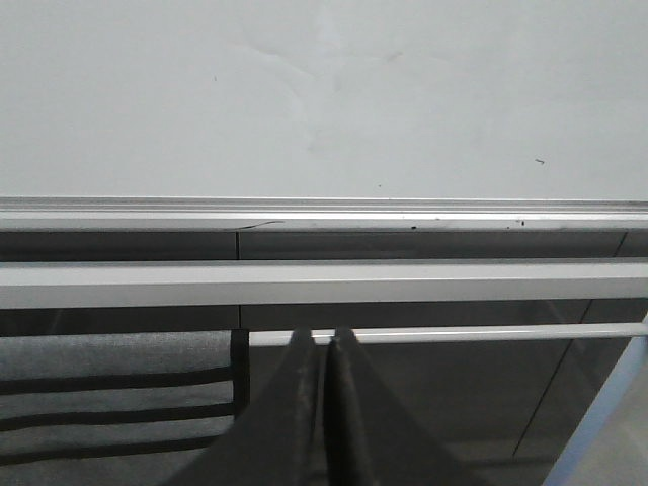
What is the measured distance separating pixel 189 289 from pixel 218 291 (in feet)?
0.05

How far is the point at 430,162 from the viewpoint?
0.861 ft

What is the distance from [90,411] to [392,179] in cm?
26.2

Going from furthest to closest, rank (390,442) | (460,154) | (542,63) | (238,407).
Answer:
(238,407) → (460,154) → (542,63) → (390,442)

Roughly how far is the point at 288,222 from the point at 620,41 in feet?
0.59

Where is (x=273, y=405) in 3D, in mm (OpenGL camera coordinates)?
(-8, -29, -79)

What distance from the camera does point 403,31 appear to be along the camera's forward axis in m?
0.22

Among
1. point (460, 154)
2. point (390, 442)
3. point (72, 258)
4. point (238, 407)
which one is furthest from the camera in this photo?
point (238, 407)

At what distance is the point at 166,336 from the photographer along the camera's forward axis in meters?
0.32

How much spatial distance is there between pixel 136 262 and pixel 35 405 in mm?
138

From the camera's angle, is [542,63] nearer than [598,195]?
Yes

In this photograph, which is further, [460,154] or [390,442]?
[460,154]

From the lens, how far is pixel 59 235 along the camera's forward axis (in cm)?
26.7

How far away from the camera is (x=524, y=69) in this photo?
0.24 meters

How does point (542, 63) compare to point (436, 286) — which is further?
point (436, 286)

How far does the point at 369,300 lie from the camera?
1.020ft

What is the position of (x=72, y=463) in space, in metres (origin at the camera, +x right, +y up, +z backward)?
(-0.191, -0.182, -0.382)

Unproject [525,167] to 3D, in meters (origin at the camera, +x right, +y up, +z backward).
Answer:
(0.108, 0.030, -0.270)

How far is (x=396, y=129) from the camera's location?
9.81 inches

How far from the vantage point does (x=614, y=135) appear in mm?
264

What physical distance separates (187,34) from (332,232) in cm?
12.6

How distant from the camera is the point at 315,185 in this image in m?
0.26

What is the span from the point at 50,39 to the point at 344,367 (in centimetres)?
19.6
